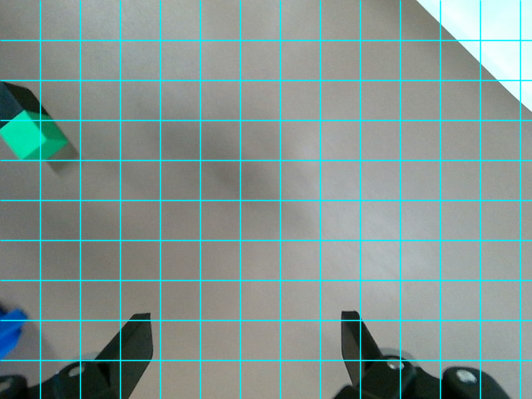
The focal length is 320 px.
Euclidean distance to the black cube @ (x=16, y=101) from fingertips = 31.6 centimeters.
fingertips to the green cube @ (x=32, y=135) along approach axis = 16.3 centimeters.
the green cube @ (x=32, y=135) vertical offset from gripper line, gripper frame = 10.5 centimeters up.
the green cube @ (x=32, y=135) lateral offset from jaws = 21.8 centimeters left.
